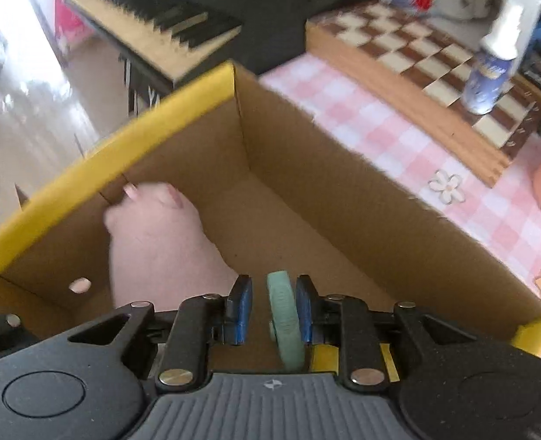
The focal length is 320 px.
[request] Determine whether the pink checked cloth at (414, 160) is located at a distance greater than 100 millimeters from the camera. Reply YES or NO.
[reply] YES
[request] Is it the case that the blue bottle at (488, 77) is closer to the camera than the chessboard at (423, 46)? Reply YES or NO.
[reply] YES
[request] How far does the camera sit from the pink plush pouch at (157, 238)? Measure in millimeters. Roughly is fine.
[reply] 176
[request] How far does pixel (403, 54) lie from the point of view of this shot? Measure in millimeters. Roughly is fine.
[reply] 303
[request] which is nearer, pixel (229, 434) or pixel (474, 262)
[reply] pixel (229, 434)
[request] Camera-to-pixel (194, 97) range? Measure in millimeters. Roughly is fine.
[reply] 190
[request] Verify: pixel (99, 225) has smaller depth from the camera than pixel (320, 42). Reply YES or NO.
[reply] YES
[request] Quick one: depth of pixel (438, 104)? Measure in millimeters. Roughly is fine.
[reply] 266
